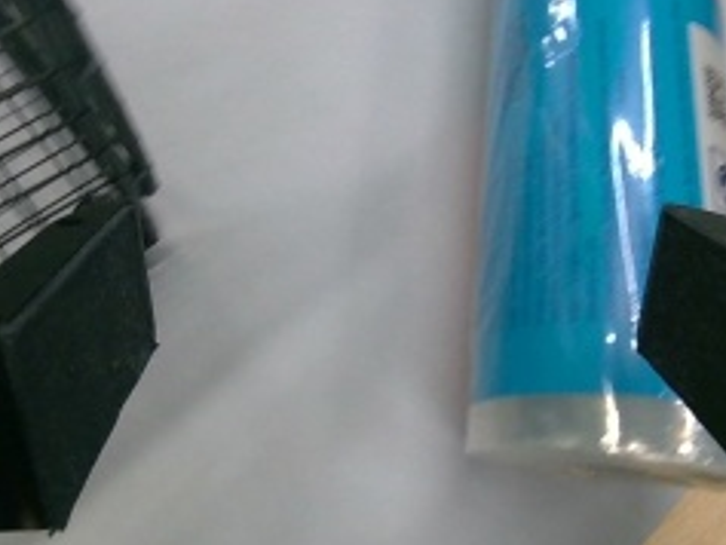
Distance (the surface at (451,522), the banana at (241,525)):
not visible
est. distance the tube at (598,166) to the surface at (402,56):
8.8 cm
